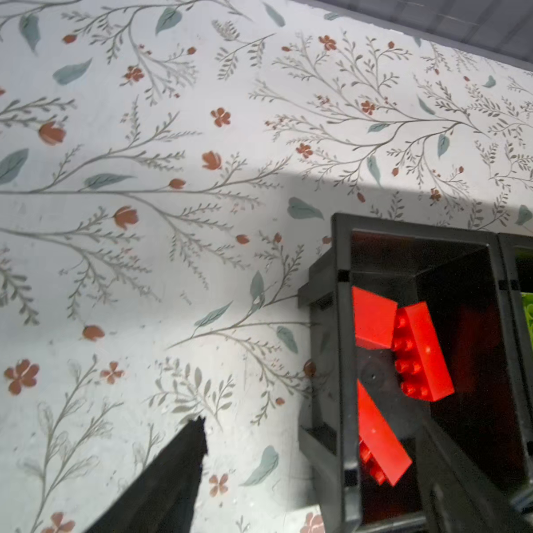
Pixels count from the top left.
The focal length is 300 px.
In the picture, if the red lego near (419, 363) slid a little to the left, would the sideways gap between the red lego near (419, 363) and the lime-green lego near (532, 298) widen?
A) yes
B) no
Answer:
A
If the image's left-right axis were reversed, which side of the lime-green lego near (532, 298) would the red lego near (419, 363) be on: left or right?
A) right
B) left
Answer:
A
